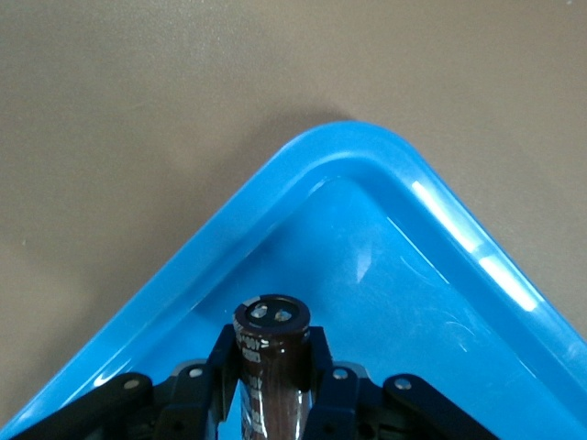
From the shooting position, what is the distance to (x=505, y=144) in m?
0.159

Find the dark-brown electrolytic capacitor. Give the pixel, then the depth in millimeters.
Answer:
[271, 366], 128 millimeters

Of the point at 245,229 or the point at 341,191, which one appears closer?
the point at 245,229

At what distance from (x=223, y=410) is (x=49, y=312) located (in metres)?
0.121

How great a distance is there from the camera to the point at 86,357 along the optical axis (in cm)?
15.3

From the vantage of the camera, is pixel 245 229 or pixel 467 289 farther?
pixel 467 289

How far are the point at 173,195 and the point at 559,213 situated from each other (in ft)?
0.599

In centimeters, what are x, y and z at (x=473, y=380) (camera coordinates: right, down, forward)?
(9.2, 8.2, 18.3)

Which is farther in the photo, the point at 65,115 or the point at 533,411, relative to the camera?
the point at 533,411

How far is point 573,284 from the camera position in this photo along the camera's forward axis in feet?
0.568

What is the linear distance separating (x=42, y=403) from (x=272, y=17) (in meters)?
0.199

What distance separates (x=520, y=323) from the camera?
14.6cm

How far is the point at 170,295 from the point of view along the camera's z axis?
0.145 metres

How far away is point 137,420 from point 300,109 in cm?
13.2

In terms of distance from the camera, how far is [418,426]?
9.5cm

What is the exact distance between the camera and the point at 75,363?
154 millimetres

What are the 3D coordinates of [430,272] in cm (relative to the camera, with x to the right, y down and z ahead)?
(6.5, 2.4, 17.1)

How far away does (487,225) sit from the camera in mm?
168
